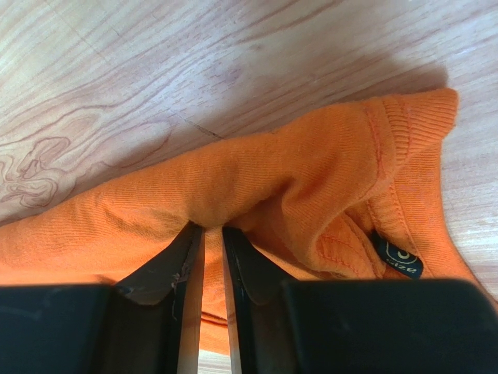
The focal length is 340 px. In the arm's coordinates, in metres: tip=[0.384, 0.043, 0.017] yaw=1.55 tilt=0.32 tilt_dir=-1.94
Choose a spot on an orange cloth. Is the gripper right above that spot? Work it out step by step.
Orange cloth: at (330, 178)
Spot straight below the gripper: (215, 218)
Error right in the image ≈ 0.041 m
Error up in the image ≈ 0.046 m
Image right, in the arm's axes = (cos(yaw), sin(yaw)) = (cos(1.55), sin(1.55)) = (0.021, 1.000)
Image up, in the arm's axes = (-sin(yaw), cos(yaw)) = (-1.000, 0.021)
Move = error right * image right + error up * image up = 0.041 * (0.021, 1.000) + 0.046 * (-1.000, 0.021) = (-0.045, 0.042) m
Goal = tip + move = (0.384, 0.043) + (-0.045, 0.042) = (0.339, 0.085) m
Length of the move = sqrt((-0.045)^2 + 0.042^2) = 0.062 m
Lined up (within 0.02 m)? 0.062 >= 0.02, so no
